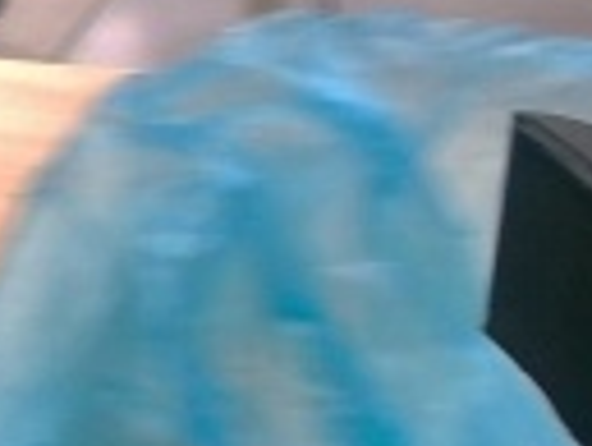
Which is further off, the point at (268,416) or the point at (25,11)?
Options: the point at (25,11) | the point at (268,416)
the point at (25,11)
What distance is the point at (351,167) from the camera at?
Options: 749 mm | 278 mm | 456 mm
278 mm
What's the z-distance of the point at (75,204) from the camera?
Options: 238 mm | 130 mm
238 mm
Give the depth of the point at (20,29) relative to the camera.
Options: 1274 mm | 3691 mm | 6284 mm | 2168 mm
2168 mm
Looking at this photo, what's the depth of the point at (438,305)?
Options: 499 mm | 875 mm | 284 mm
284 mm
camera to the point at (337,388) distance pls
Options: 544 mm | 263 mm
263 mm
